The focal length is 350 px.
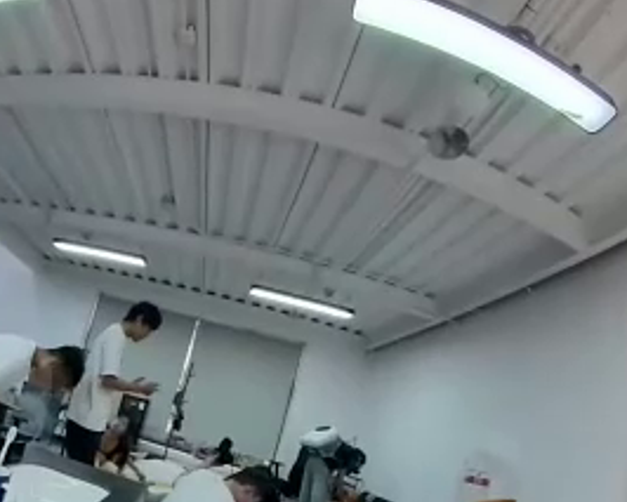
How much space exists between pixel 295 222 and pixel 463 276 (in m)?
1.748

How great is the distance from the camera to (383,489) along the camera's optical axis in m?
3.799

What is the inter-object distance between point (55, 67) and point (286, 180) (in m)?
1.813

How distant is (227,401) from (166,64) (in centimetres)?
422.4

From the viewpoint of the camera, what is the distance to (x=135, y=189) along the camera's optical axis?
3.134 meters

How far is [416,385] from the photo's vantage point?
14.244 feet

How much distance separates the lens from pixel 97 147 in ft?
8.563

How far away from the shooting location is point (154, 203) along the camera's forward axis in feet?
10.930

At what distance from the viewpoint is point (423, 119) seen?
2.248m

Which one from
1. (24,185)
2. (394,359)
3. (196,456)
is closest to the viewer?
(24,185)

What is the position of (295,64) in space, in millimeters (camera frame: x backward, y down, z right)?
(-2003, -1006, -41)

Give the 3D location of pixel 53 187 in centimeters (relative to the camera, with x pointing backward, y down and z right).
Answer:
(-311.7, -84.0, -256.6)

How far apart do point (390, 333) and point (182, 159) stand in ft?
12.052

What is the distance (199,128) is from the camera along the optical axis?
245.2cm

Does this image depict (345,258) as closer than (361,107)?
No

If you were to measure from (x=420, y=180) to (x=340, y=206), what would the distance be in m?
0.682

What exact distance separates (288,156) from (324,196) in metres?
0.512

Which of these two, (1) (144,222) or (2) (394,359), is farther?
(2) (394,359)

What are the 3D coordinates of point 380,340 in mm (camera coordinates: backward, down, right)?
(-5306, 1238, 1001)

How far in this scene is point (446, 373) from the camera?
3.905m

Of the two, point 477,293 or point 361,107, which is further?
point 477,293

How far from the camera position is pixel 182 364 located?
4.667m

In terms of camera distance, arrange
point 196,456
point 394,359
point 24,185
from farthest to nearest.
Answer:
point 394,359 → point 196,456 → point 24,185
